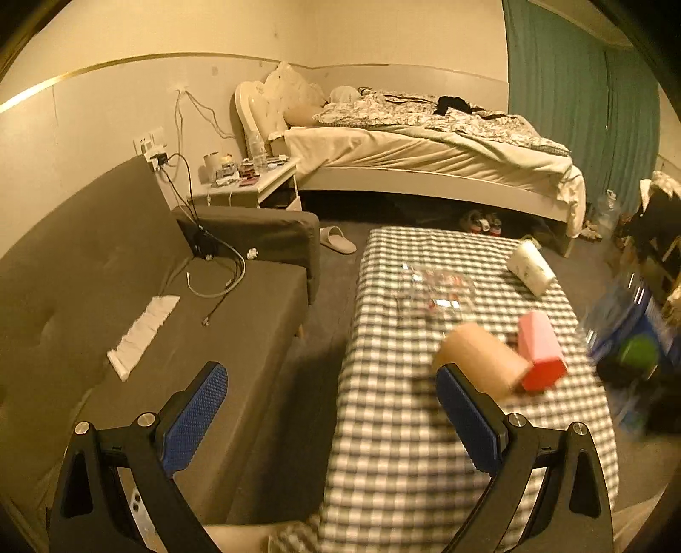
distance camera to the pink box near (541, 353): 220 mm
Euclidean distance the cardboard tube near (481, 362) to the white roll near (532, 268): 258 mm
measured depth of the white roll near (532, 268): 341 mm
